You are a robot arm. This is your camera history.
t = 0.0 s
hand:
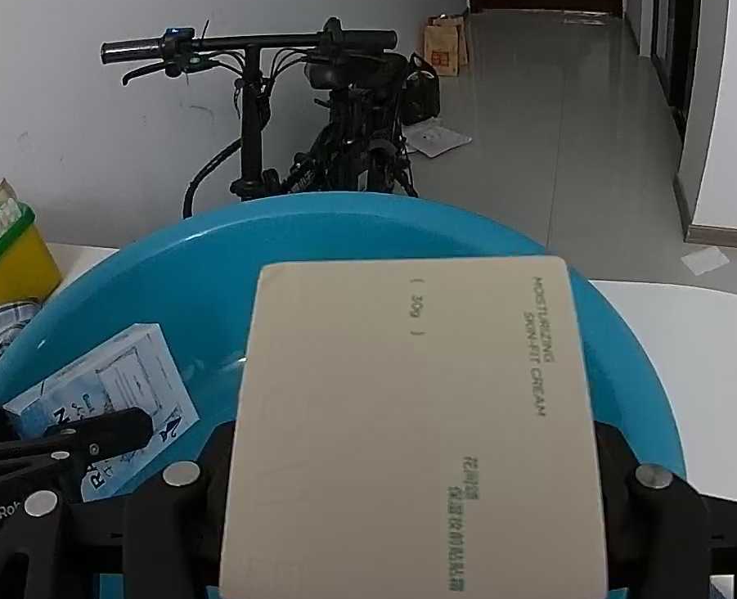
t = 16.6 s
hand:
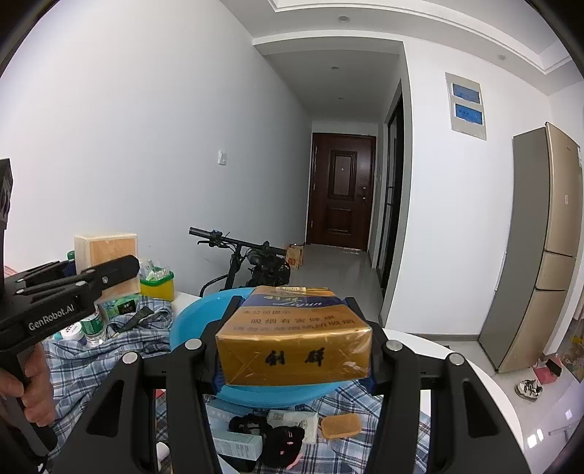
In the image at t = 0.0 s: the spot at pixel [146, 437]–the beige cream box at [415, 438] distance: 0.17 m
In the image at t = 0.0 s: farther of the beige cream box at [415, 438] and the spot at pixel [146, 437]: the spot at pixel [146, 437]
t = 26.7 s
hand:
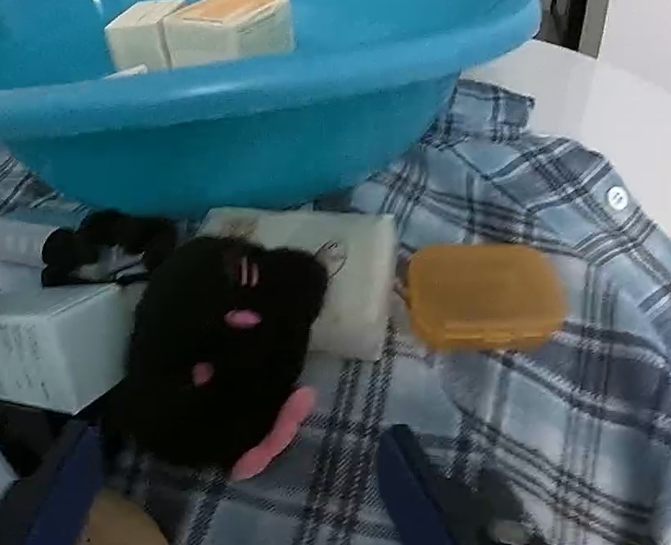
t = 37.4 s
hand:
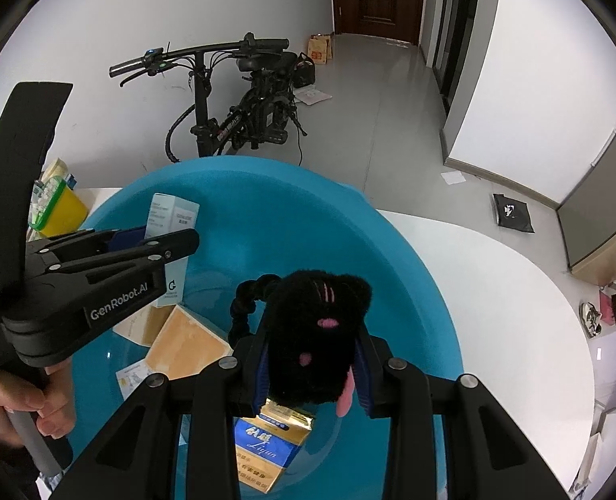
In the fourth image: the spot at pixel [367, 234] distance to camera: 0.14 m
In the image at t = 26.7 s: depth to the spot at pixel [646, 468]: 0.14 m
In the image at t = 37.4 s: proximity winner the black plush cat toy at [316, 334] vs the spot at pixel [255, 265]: the black plush cat toy at [316, 334]
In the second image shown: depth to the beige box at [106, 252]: 0.13 m
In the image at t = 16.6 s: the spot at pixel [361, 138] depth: 3.69 m
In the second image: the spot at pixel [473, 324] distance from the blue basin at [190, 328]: 2.07 m
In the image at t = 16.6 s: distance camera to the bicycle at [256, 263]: 1.41 m
